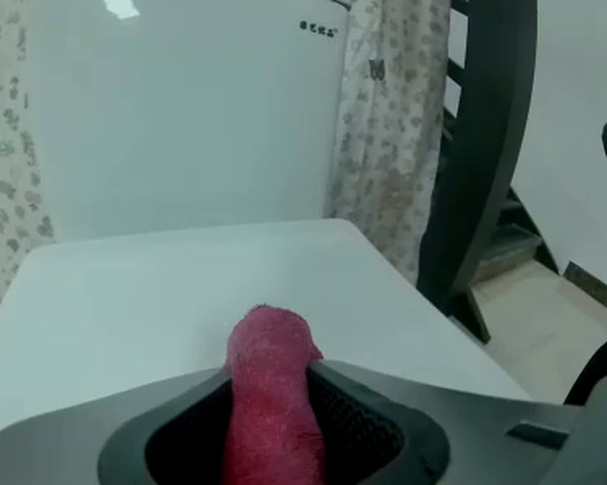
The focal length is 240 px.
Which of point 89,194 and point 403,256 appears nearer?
point 89,194

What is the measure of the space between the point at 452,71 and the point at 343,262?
31.34 inches

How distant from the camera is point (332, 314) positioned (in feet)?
0.598

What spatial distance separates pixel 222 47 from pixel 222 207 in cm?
16.8

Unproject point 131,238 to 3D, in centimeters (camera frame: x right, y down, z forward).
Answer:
(-15.9, -0.4, 19.5)

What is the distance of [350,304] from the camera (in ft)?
0.637

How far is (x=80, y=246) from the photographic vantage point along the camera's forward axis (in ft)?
0.561

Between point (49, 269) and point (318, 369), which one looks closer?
point (318, 369)

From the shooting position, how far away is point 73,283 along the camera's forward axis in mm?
142

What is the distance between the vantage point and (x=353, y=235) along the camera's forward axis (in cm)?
27.8

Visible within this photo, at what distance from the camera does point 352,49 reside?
1.501 feet

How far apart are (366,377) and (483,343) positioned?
0.964m

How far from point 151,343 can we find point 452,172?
790 mm

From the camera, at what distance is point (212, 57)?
0.189m

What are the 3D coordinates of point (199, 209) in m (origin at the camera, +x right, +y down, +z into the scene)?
(-0.114, -0.037, 0.252)

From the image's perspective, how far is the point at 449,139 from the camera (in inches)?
27.83
